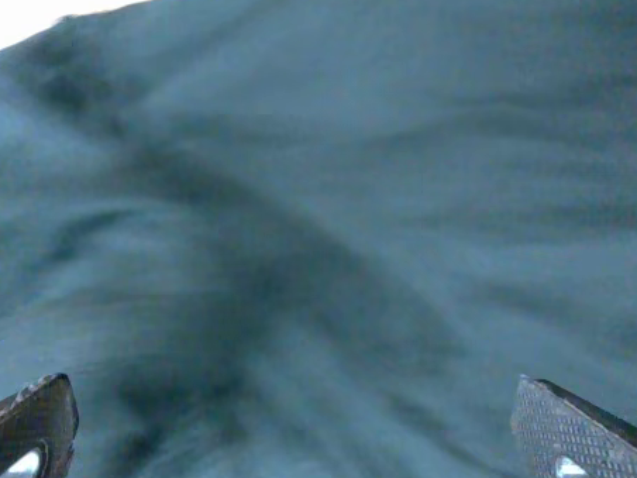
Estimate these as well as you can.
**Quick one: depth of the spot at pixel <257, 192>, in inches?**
about 9 in

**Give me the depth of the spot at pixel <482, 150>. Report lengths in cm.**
about 23 cm

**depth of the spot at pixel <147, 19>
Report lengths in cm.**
about 25 cm

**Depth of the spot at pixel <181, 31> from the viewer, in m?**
about 0.24 m

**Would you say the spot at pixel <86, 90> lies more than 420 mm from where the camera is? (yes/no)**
no

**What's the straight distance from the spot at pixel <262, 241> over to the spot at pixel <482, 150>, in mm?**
about 120 mm

